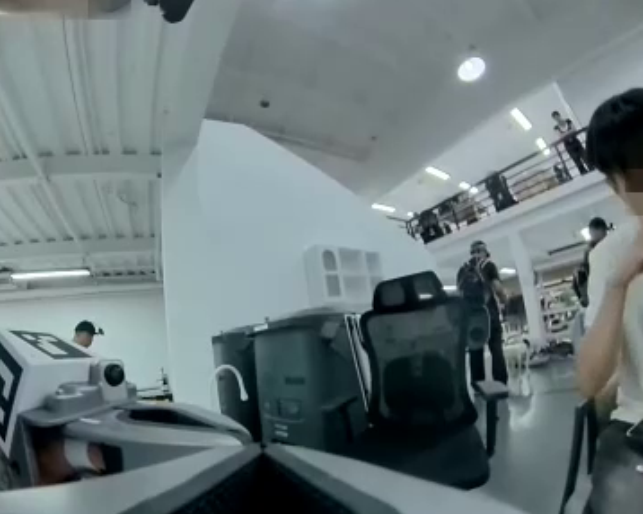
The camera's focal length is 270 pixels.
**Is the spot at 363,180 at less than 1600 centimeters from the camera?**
yes

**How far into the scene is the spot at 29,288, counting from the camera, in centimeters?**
around 293.3 centimeters

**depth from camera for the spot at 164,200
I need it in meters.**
around 1.554 meters

